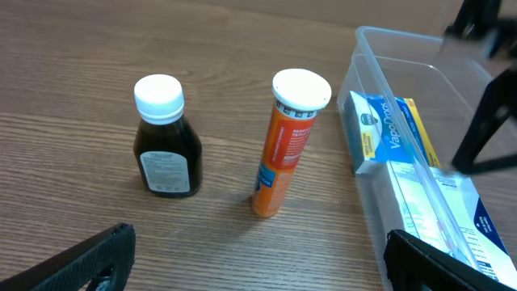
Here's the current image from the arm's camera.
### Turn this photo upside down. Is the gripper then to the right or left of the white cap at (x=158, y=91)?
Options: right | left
left

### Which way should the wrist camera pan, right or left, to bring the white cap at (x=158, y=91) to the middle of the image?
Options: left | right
left

